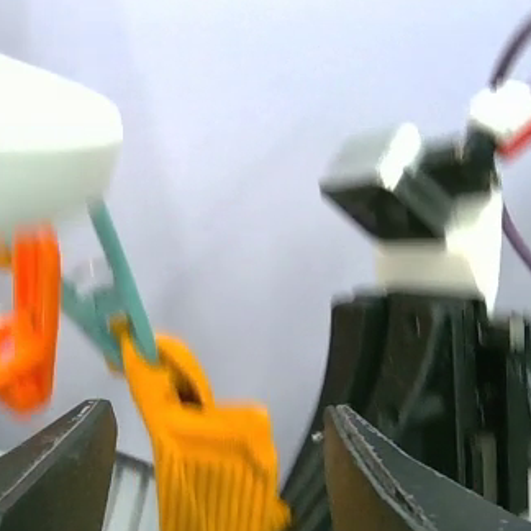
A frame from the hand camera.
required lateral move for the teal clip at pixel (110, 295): left
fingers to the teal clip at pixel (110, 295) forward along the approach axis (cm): 5.4
